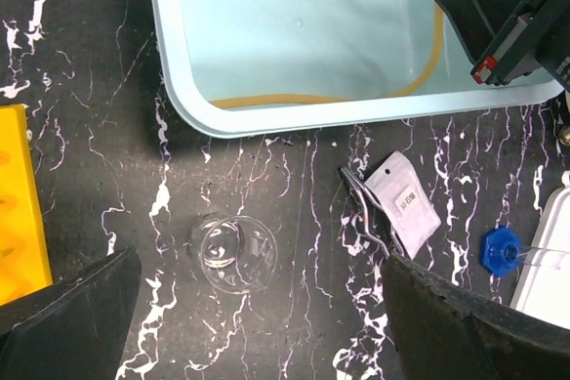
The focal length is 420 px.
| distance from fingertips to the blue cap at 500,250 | 41.2 centimetres. |
